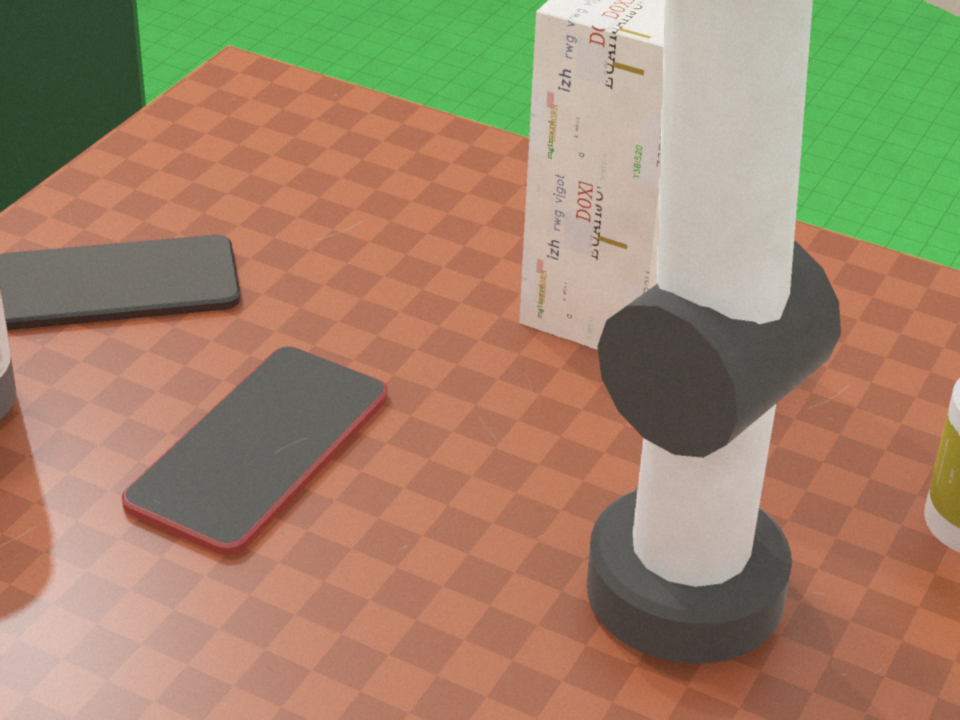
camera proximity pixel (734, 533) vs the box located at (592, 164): pixel (734, 533)
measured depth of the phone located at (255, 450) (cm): 98.9
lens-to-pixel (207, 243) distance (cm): 113.6
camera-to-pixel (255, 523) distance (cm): 94.6
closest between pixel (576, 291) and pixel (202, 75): pixel (576, 291)
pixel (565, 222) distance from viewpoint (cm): 103.8
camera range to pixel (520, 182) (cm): 121.5
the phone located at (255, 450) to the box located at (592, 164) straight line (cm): 23.5
